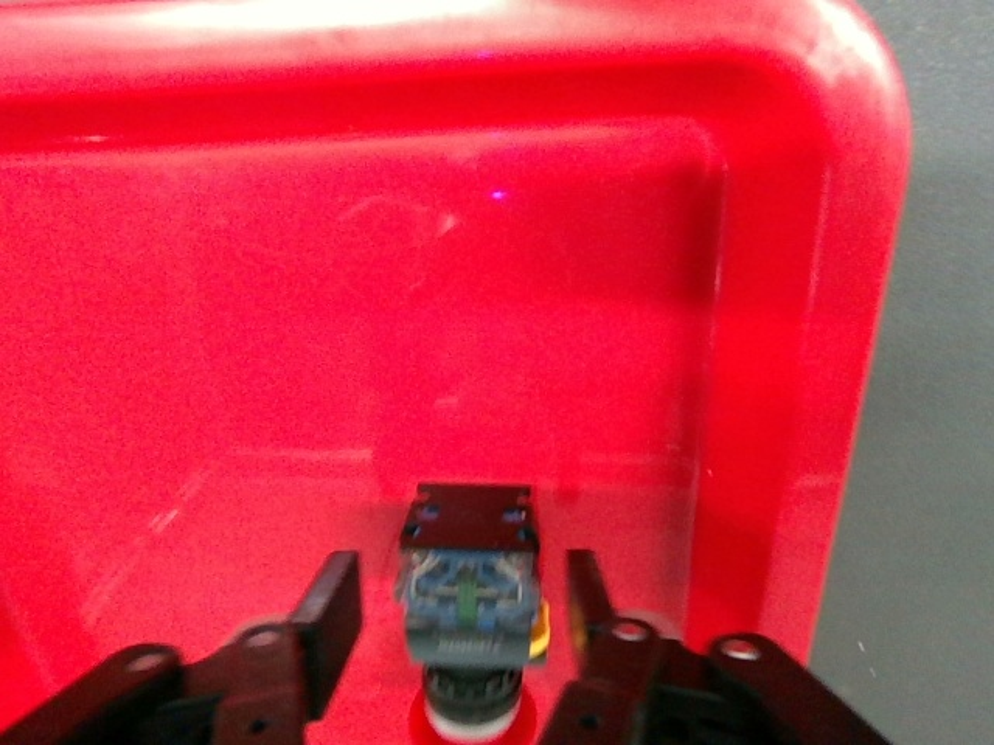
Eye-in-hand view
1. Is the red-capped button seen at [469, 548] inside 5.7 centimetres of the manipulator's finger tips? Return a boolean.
true
